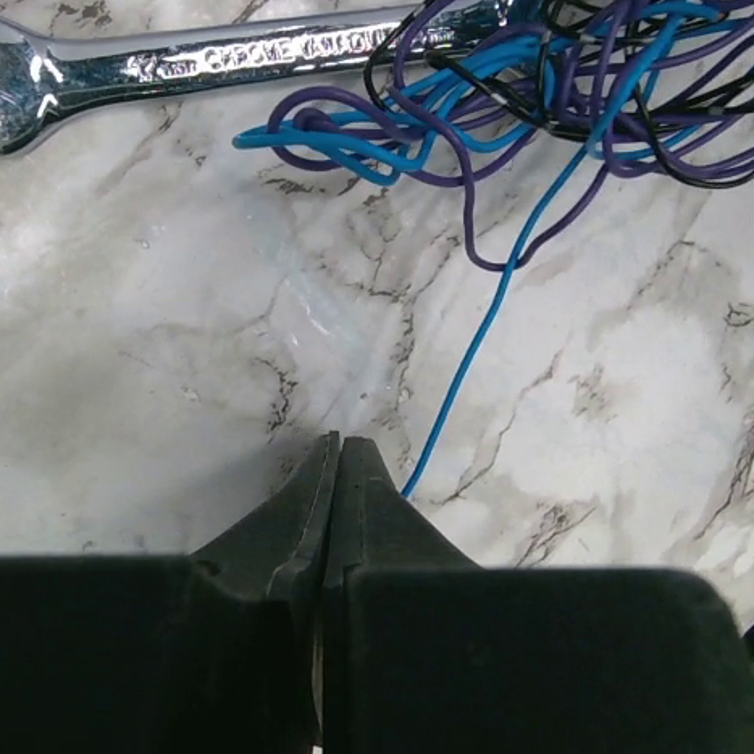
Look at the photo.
In the gripper's forward direction, the gap from the tips to the wrench at 49,79 measures 38 millimeters.
The side offset from the fingertips to the wrench at 49,79 works out to 55 millimeters to the left.
